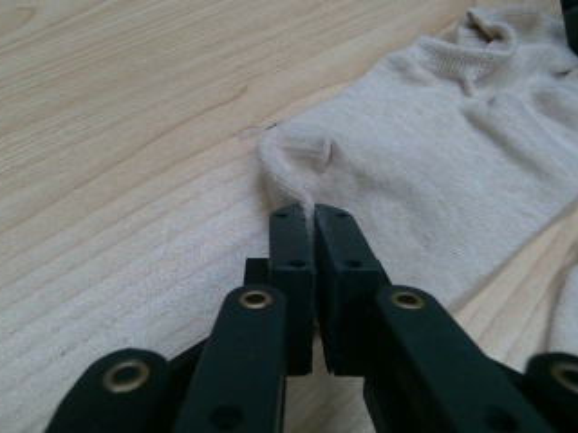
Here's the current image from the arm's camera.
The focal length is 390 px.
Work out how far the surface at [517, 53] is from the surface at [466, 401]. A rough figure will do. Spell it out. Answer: one hundred fifty-nine millimetres
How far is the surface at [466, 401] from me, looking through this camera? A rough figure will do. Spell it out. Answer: fifty millimetres
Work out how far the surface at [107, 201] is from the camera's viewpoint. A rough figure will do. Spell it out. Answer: one hundred twenty millimetres
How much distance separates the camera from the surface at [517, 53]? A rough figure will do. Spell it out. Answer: one hundred sixty-two millimetres
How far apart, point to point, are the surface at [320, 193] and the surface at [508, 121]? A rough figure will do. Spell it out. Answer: seventy-four millimetres
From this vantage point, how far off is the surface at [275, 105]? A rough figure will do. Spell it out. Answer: one hundred forty-eight millimetres
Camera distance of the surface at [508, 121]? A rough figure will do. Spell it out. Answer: one hundred thirty-five millimetres
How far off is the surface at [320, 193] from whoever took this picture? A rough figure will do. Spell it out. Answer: one hundred eleven millimetres
